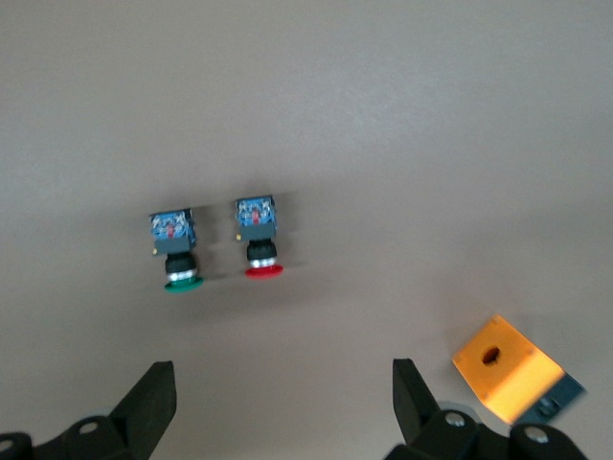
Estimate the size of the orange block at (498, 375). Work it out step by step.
True span ≈ 7.0 cm
Edges: (478, 396), (532, 343)
Span in the image = sqrt((532 - 478)^2 + (396 - 343)^2) = 76 px
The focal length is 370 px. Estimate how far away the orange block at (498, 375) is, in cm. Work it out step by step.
Depth = focal length * true span / span in the image = 370 * 7.0 / 76 = 34.1 cm
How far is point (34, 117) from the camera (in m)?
0.349
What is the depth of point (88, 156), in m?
0.358
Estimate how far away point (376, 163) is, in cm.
36.3
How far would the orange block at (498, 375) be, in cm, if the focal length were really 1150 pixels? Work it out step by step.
Depth = focal length * true span / span in the image = 1150 * 7.0 / 76 = 105.9 cm
